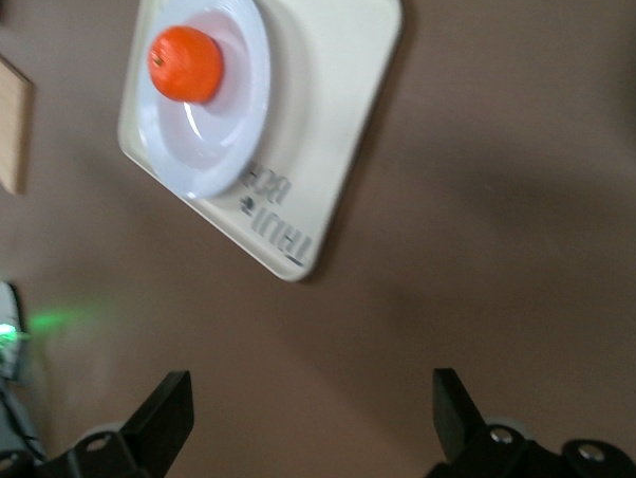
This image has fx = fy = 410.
Do we move right or left to line up with the plate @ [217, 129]?
Answer:
Left for the plate.
What translation, sideways and vertical only, points the jaws at the orange, in mm? Roughly is fine.
Answer:
Shift 138 mm left and 190 mm up.
Distance the end effector must still advance to draw even with the orange, in mm? Roughly is fine.
Answer:
The orange: 261 mm.
